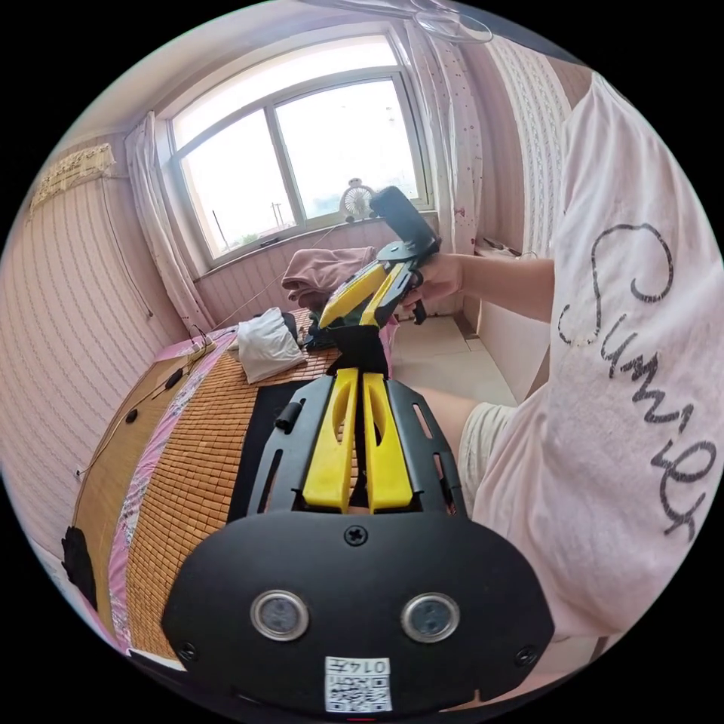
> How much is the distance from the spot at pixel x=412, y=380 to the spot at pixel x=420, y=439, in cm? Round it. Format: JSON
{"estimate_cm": 130}
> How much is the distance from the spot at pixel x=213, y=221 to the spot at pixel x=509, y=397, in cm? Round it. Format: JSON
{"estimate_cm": 276}
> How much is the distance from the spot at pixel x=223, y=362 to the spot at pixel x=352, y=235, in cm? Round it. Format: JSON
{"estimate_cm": 120}
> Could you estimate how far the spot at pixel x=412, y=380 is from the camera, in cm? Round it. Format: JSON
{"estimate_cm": 135}
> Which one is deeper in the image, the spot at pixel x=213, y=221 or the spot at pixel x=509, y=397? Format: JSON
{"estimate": "spot at pixel x=213, y=221"}
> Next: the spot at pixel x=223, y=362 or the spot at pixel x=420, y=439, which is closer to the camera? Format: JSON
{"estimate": "spot at pixel x=420, y=439"}
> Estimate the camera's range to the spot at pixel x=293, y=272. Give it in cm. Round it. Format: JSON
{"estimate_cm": 71}
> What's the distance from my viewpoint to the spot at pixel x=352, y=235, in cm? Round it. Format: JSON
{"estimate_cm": 136}
